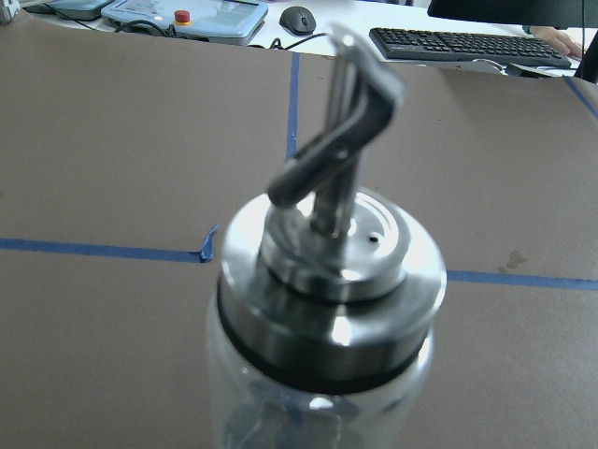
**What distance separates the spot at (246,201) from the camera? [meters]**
0.363

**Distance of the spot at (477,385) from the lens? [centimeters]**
26.2

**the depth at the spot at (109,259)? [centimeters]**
30.0

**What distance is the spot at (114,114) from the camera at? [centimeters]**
43.9

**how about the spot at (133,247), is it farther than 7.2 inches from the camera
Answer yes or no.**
yes

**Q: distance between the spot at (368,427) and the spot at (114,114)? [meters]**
0.422

